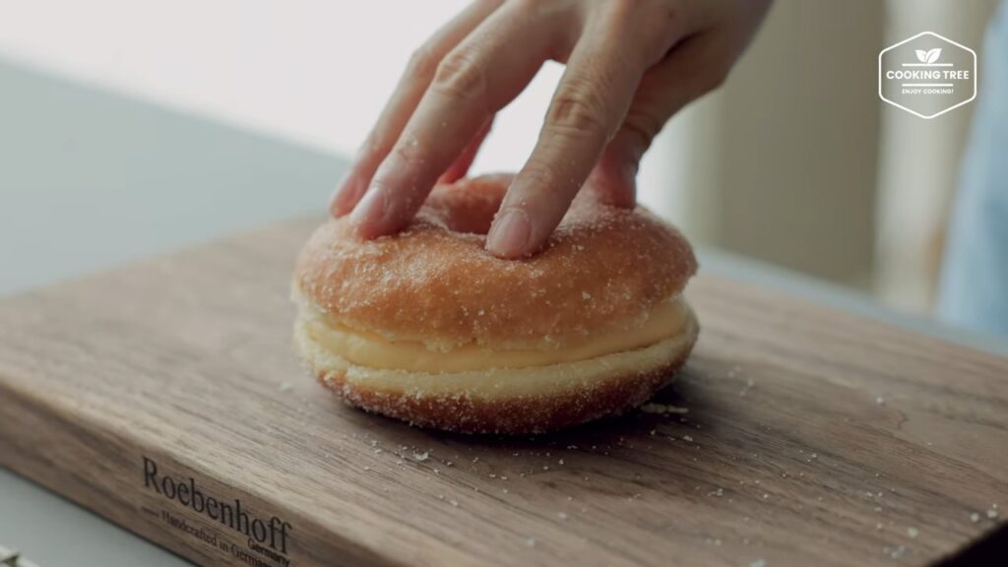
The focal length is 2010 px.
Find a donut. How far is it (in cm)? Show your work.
Pixel: (495, 314)
Opposite edges: (295, 323), (691, 311)
Apparent size = √((691 − 295)² + (323 − 311)²) = 396 px
True size ≈ 8.4 cm
Distance = focal length × true size ÷ apparent size = 2010 × 8.4 ÷ 396 = 42.6 cm
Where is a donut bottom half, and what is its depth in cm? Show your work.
Pixel: (503, 387)
Opposite edges: (322, 383), (669, 380)
Apparent size = √((669 − 322)² + (383 − 380)²) = 347 px
True size ≈ 7.4 cm
Distance = focal length × true size ÷ apparent size = 2010 × 7.4 ÷ 347 = 42.9 cm
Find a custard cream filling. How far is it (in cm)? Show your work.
Pixel: (486, 356)
Opposite edges: (310, 338), (685, 323)
Apparent size = √((685 − 310)² + (338 − 323)²) = 375 px
True size ≈ 8.0 cm
Distance = focal length × true size ÷ apparent size = 2010 × 8.0 ÷ 375 = 42.9 cm
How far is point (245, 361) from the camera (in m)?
0.466
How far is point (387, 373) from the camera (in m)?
0.427
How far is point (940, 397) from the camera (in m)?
0.452
